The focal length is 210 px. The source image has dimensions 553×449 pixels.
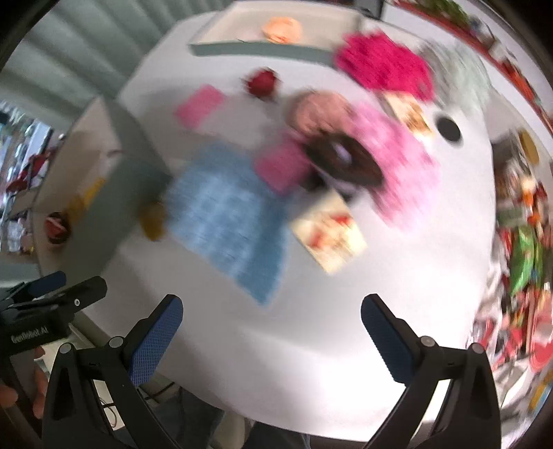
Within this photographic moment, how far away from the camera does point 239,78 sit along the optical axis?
0.852 ft

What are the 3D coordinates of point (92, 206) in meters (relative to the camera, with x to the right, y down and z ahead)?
(-0.204, -0.034, 0.177)

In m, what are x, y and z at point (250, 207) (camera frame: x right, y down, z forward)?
(-0.024, -0.033, 0.240)

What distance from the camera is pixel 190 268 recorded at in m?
0.25

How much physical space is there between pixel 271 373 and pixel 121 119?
408 millimetres

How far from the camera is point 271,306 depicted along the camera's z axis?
0.766 ft

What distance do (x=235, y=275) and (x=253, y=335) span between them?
0.08 m

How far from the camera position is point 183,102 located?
0.27 m

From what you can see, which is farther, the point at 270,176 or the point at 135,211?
the point at 135,211

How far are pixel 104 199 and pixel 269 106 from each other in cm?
23.9

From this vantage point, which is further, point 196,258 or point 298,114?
point 196,258

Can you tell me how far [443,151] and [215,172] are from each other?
32.1 centimetres

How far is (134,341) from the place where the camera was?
64mm

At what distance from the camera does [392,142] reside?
163 millimetres

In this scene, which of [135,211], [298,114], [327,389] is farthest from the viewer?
[135,211]

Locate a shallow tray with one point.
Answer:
(262, 48)

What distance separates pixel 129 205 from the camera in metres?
0.23

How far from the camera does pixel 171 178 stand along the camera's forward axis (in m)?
0.26
